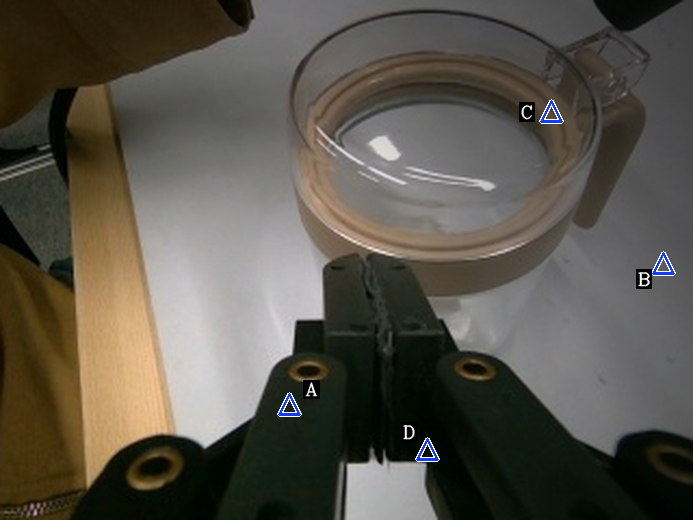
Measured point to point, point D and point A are 1 inch apart.
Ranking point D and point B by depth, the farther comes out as point B.
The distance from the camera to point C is 5 inches.
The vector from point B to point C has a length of 5 inches.
